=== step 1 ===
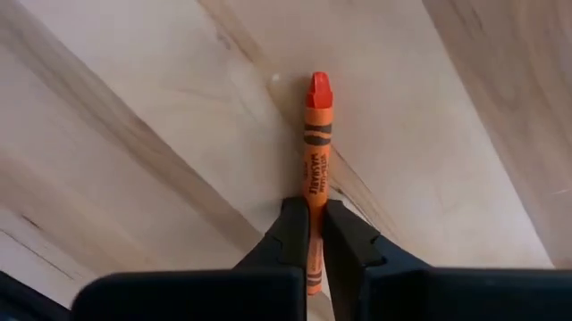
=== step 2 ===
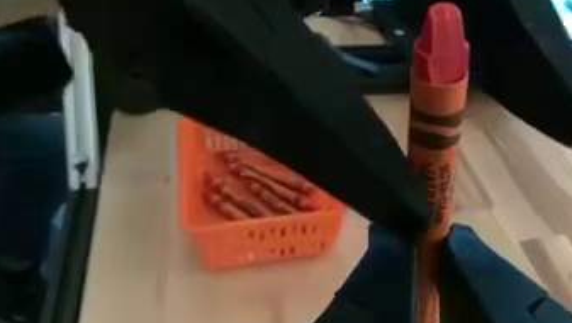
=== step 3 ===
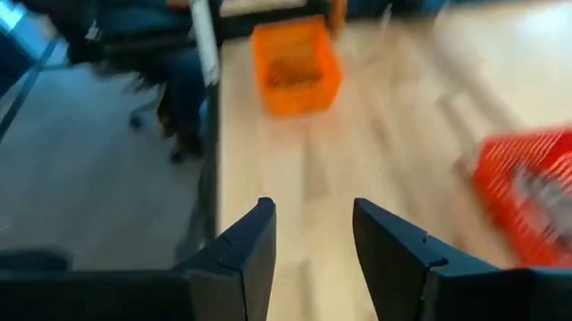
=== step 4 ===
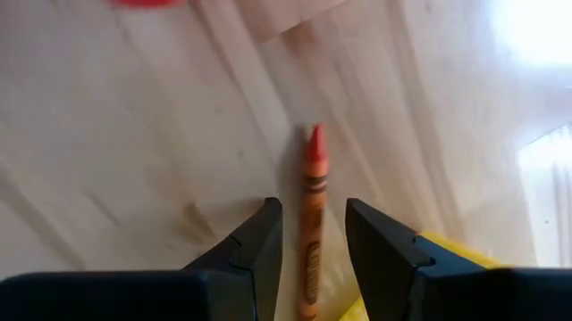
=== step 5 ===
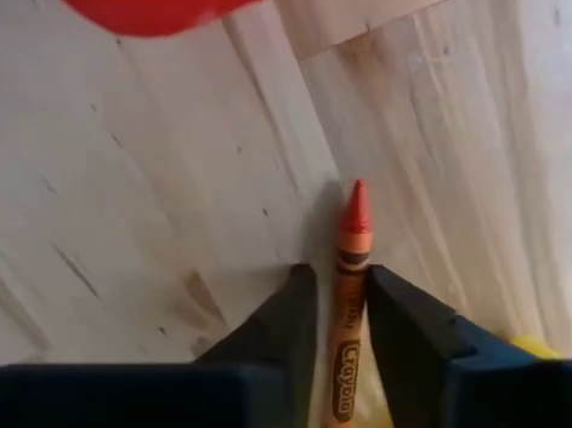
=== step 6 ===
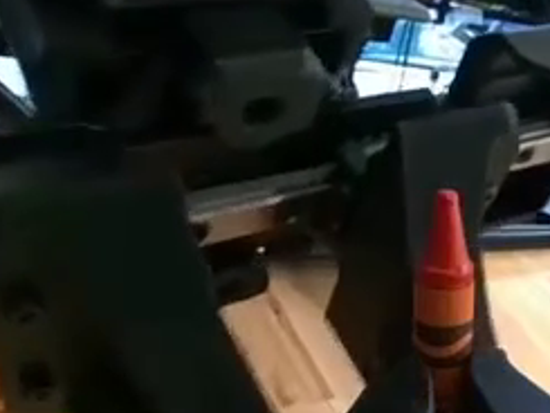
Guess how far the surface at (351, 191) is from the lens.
14.1 cm.
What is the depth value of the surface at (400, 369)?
9.3 cm.
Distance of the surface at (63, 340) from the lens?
12.0 cm.
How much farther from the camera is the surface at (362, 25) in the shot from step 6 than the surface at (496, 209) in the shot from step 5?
3.8 cm.
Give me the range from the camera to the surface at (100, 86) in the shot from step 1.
8.4 cm.
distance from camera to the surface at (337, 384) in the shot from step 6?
54.8 cm.
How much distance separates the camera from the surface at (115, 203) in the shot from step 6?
10.6 cm.
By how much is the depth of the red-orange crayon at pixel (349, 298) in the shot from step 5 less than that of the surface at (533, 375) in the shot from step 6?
49.5 cm.
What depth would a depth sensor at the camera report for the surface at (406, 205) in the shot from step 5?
10.1 cm.
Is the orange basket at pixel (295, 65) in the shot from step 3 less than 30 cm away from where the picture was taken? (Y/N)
N.
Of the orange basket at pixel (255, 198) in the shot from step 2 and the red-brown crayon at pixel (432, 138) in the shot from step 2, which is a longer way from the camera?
The orange basket.
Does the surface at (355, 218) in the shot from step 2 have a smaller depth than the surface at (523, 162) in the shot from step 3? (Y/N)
N.
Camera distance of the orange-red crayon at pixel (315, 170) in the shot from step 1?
9.1 cm.
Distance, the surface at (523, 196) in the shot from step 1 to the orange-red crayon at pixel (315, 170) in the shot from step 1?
7.8 cm.
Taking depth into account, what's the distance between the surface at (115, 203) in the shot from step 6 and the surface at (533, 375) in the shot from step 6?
56.8 cm.
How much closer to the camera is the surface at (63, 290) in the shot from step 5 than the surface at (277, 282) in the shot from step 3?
19.2 cm.
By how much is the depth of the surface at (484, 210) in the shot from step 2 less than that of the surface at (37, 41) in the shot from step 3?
163.9 cm.
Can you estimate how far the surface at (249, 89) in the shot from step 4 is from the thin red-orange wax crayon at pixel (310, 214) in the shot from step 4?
5.2 cm.
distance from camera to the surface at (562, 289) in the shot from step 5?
11.4 cm.
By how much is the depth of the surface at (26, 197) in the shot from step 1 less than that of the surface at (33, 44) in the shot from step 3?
195.3 cm.
